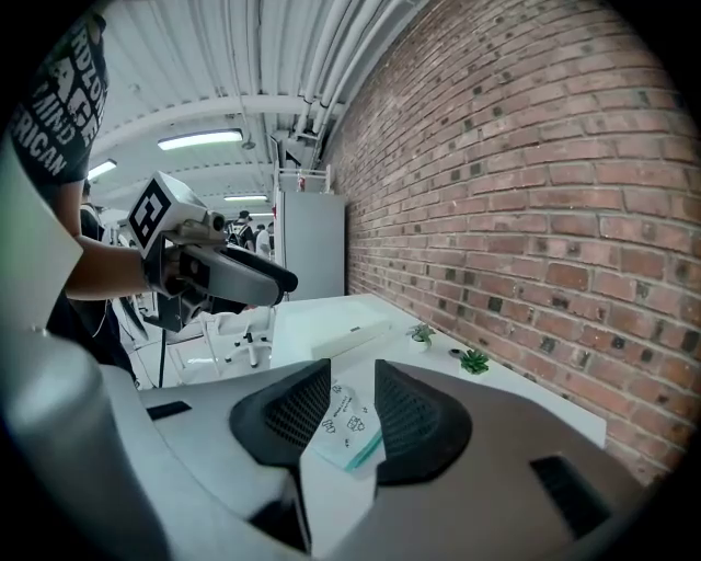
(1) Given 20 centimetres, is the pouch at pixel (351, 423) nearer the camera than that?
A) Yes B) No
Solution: B
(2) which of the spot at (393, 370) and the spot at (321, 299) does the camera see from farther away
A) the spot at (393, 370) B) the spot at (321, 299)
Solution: B
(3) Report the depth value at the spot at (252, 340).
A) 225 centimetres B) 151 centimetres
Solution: B
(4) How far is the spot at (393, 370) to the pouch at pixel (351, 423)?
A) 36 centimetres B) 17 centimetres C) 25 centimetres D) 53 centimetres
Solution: C
